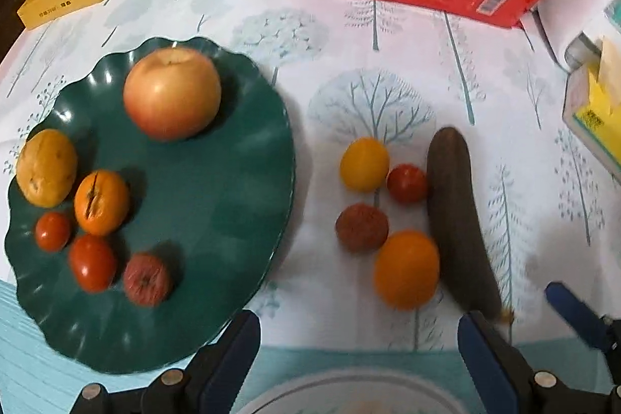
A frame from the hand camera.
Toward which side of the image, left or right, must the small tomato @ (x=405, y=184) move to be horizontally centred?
left
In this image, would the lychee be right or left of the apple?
right
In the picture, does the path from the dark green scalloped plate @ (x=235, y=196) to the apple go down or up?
up
